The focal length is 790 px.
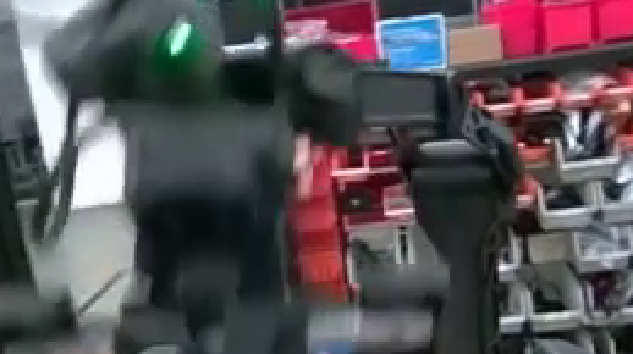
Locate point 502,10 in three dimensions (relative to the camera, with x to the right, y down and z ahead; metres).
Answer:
(0.488, -0.437, 2.166)

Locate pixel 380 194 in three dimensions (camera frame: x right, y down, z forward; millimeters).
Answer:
(182, 53, 2337)

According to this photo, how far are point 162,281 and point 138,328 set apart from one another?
0.066 feet

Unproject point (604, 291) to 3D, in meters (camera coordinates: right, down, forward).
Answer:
(0.795, 0.320, 2.211)

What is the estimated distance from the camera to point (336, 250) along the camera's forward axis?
2.539 m

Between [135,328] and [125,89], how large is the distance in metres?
0.099

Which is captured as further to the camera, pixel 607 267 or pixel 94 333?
pixel 607 267

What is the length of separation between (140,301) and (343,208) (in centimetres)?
213.8

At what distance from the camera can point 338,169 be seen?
7.830 ft

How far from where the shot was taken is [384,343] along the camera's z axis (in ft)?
1.044

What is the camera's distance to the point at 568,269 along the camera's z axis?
223.6cm

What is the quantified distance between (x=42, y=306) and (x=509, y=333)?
208.4 centimetres

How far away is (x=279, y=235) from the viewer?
0.304 metres

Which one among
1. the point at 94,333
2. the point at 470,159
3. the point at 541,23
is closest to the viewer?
the point at 94,333

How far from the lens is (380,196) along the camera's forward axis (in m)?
2.338

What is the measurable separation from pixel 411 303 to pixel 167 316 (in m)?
0.098

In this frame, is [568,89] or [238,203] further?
[568,89]

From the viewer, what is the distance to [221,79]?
0.348m

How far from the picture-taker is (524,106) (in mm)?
2160

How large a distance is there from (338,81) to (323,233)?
84.85 inches

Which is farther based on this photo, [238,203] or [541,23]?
[541,23]

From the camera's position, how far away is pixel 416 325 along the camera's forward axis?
31.9 centimetres

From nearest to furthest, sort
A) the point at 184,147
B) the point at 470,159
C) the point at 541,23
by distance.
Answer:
the point at 184,147 < the point at 470,159 < the point at 541,23
